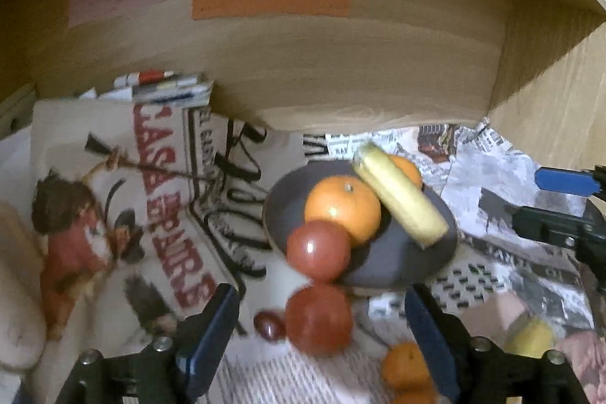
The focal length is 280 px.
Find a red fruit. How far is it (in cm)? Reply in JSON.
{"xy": [318, 316], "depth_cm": 16.3}
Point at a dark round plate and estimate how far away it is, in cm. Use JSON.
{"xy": [391, 261], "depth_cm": 24.5}
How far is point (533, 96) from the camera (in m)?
0.353
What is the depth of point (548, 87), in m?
0.317
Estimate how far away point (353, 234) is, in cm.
22.5
